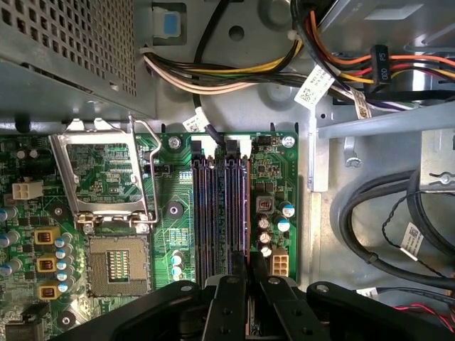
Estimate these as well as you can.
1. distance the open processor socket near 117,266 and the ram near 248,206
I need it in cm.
Roughly 9.8 centimetres.
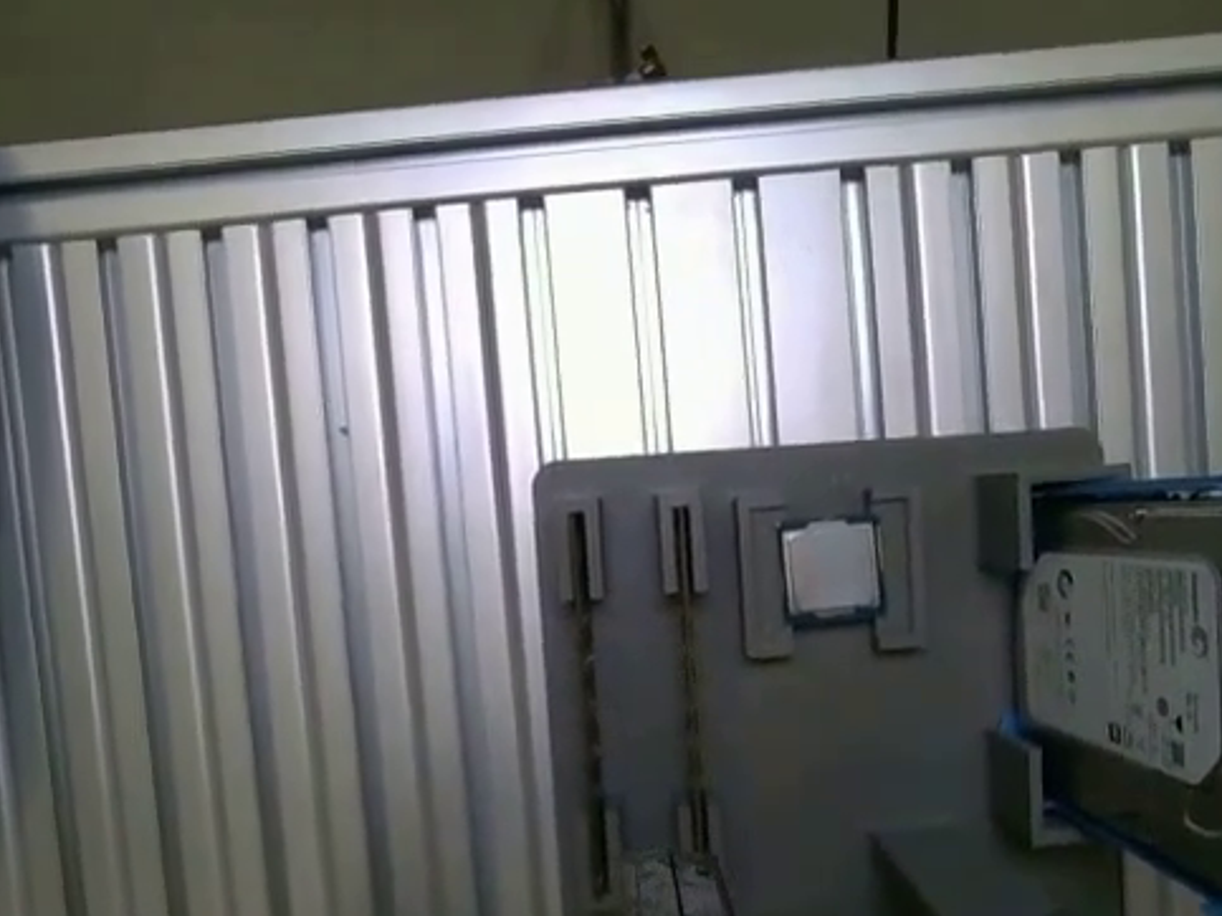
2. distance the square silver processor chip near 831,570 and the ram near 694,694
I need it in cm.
Roughly 6.6 centimetres.
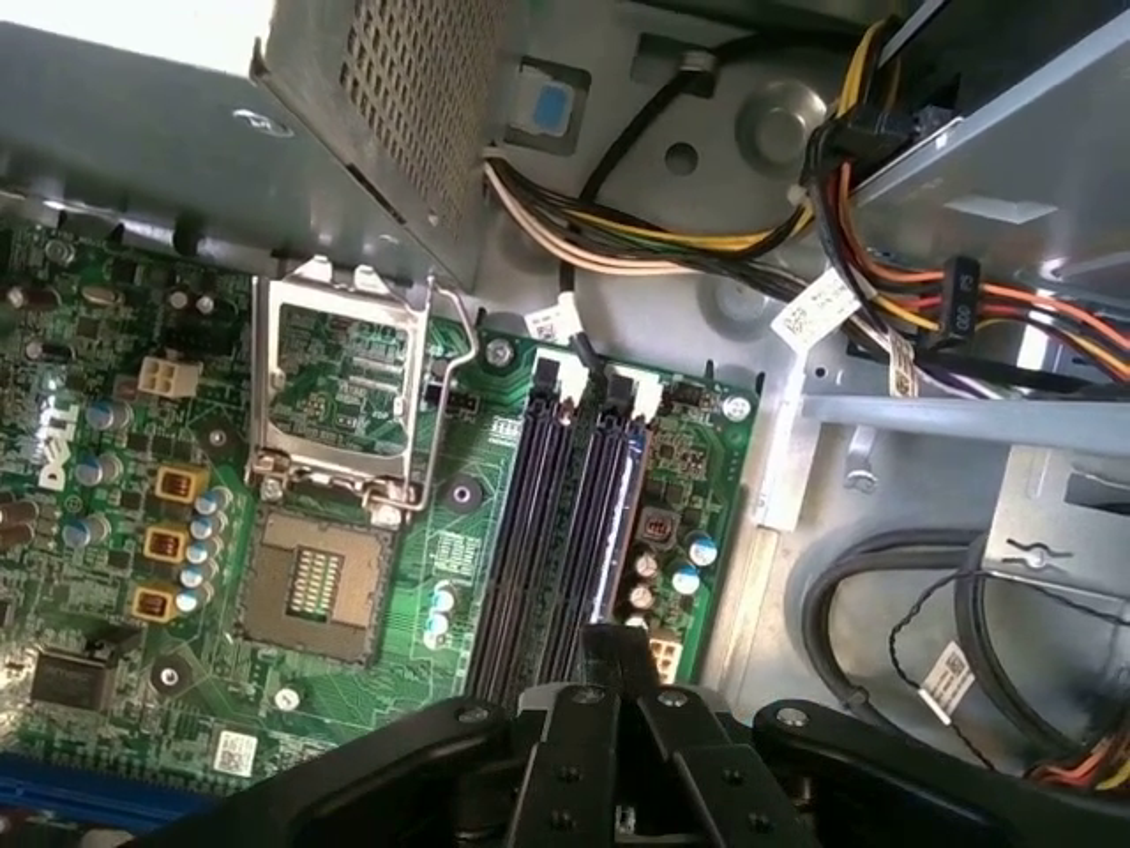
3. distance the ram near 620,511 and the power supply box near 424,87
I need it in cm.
Roughly 11.3 centimetres.
